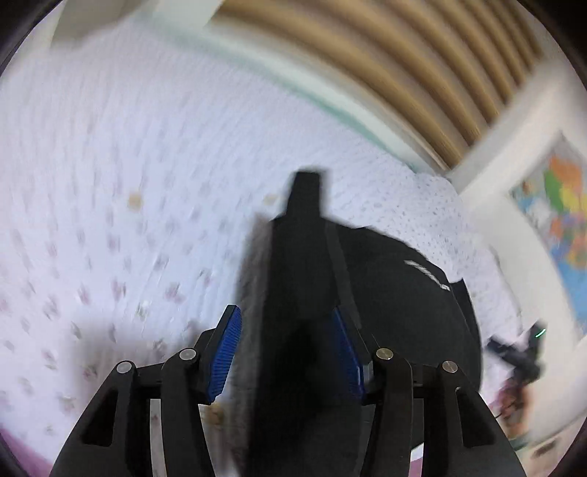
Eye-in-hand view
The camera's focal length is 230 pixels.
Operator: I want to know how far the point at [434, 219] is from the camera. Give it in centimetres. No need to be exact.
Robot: Around 81 cm.
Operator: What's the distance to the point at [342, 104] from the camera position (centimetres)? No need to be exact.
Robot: The point at [342, 104] sits about 79 cm away.
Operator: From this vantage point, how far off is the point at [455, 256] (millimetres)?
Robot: Maybe 708 mm.
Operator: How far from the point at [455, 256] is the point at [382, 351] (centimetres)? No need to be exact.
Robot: About 87 cm, straight-line.
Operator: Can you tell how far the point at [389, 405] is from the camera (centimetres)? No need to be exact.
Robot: It's about 5 cm away.
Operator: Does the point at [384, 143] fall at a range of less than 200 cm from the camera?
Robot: yes
